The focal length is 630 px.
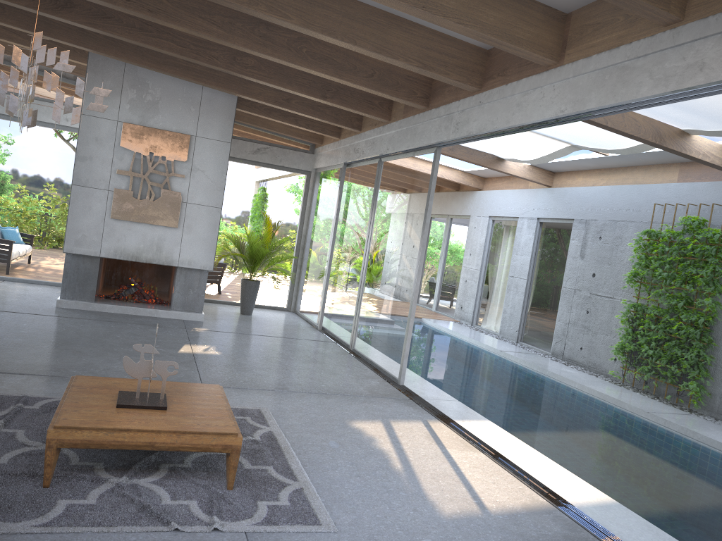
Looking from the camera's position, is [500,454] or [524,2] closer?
[524,2]

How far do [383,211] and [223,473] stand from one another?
501cm

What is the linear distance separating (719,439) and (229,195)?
27.6ft

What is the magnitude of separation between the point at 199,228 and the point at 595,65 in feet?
20.7

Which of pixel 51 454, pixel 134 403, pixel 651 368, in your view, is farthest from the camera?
pixel 651 368

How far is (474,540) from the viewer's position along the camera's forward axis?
3555 millimetres

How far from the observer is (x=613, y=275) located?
32.7ft

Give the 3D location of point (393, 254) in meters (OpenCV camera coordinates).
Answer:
(0.41, -0.20, 7.81)

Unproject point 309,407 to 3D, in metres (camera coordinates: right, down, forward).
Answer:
(-0.47, 1.25, 5.70)

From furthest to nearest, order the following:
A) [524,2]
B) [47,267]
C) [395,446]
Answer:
[47,267]
[395,446]
[524,2]

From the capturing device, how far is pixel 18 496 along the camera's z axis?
324 cm

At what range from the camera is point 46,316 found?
7.93 metres

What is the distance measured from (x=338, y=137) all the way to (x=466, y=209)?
5539 mm

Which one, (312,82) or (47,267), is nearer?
(312,82)

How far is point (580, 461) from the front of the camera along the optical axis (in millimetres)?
5553

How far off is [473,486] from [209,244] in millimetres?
6032

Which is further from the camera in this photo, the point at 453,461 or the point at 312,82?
the point at 312,82

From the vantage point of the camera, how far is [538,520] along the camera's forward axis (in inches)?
156

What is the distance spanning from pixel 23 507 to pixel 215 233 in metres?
6.38

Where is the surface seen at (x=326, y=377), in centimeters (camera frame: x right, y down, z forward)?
(-38, 120, 695)

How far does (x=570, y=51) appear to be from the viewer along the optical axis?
15.2 ft

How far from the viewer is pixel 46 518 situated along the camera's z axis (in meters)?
3.06

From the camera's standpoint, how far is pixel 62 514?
3.12 m
